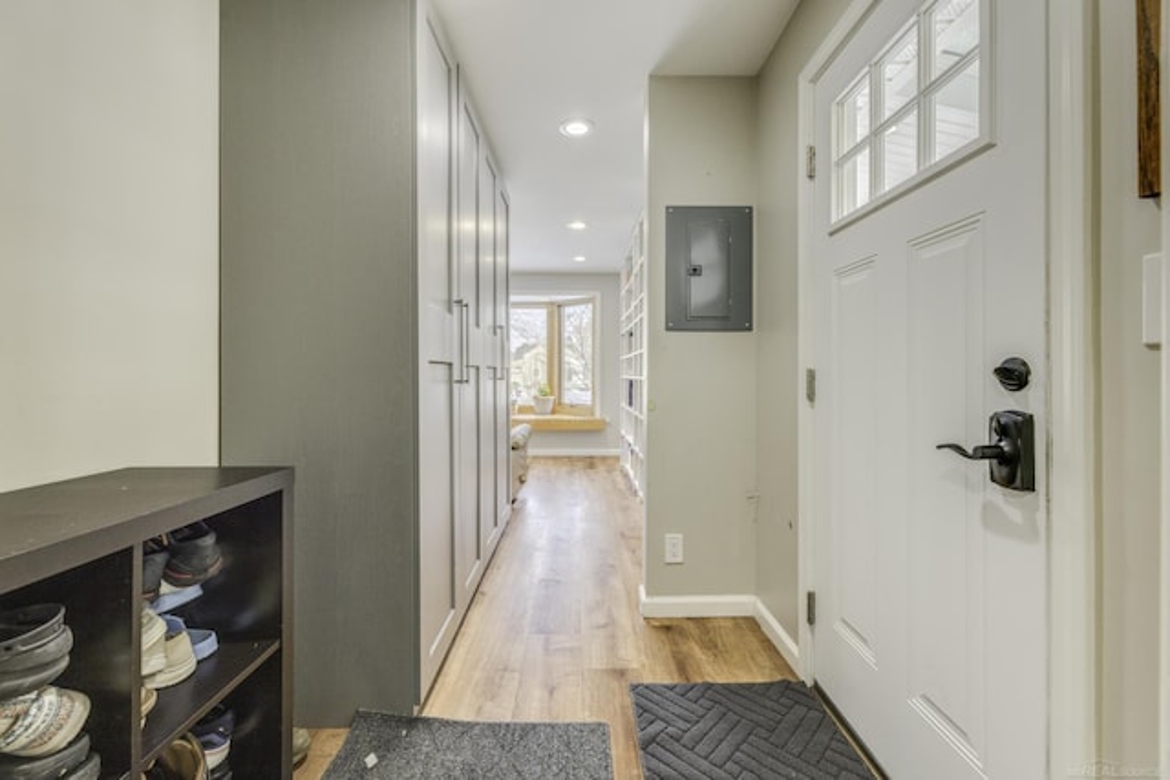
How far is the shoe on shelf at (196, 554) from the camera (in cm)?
101.3
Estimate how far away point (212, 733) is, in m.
1.057
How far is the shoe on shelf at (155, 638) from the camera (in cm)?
89.5
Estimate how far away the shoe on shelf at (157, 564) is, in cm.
95.9
